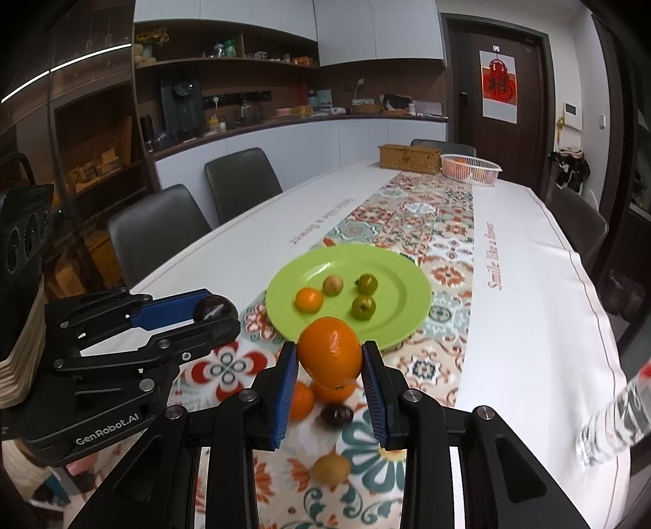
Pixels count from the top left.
> Could you tell me how far apart the plate located at (407, 285) and the brownish fruit located at (333, 285) really are? Tell me briefly.
~4.0 inches
> Is the plate located at (407, 285) farther from the camera than the yellowish fruit located at (332, 469)? True or false?
true
> Could you estimate how far the brownish fruit located at (333, 285) is from the camera? Tell me briefly.
Somewhere near 13.0 inches.
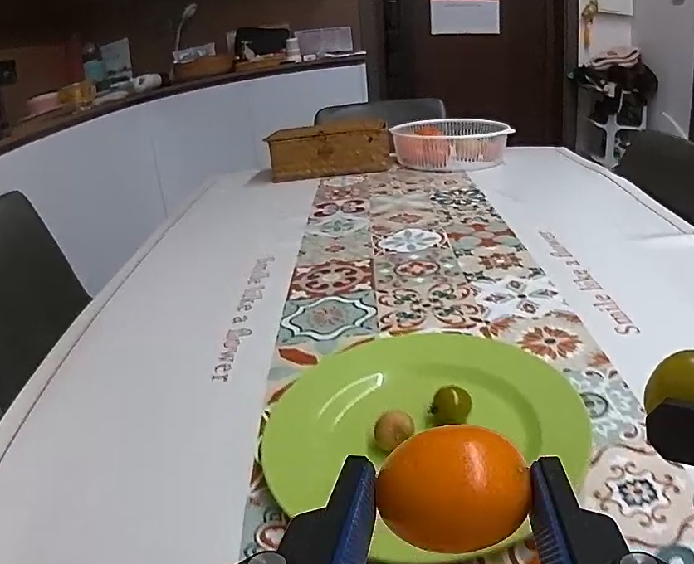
> Could you tell me how far apart pixel (393, 150) and the long dining table located at (68, 358) really are? Tell me briefly.
~31.1 inches
> Is the patterned runner located at (433, 250) farther from the camera than the white basket located at (452, 143)? True or false?
false
> Could you estimate how far the green plate located at (525, 396) is from the camera? Tell me briefly.
Somewhere near 13.4 inches.
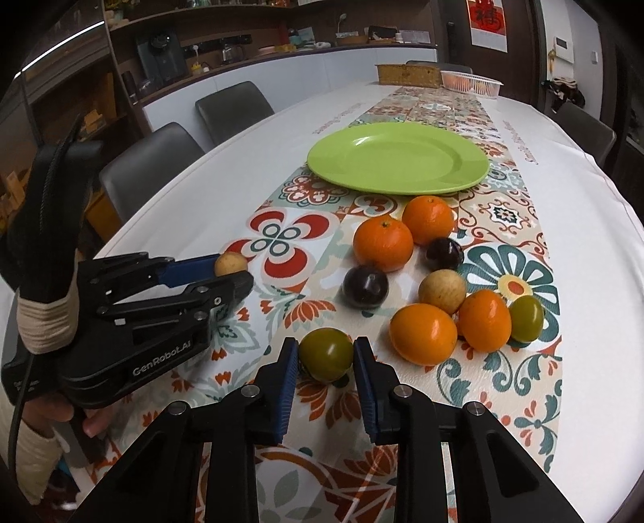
> Could you tell me how far apart the green tomato located at (325, 353) and pixel (417, 222) really are? Tell me briefly.
~4.3 inches
> Is pixel (417, 222) farther from the camera than the green tomato located at (325, 353)? True or false?
true
> Could you estimate how far pixel (338, 241) is from the camera? Tell me briefly.
Somewhere near 7.7 inches.
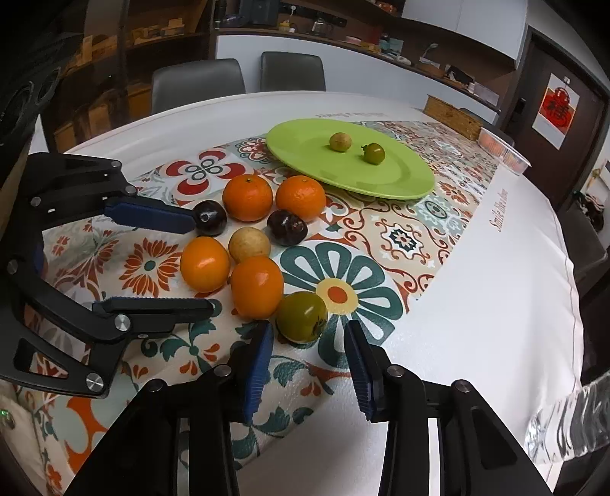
> Could you tell me how far apart pixel (350, 356) and the green fruit located at (301, 322) really are? Tell me briefly.
~1.2 inches
> Is pixel (374, 292) farther from the camera than the green fruit located at (301, 322)? True or false?
true
> Could you estimate how far pixel (284, 443) is from the camera? Tell me briefly.
Somewhere near 3.6 inches.
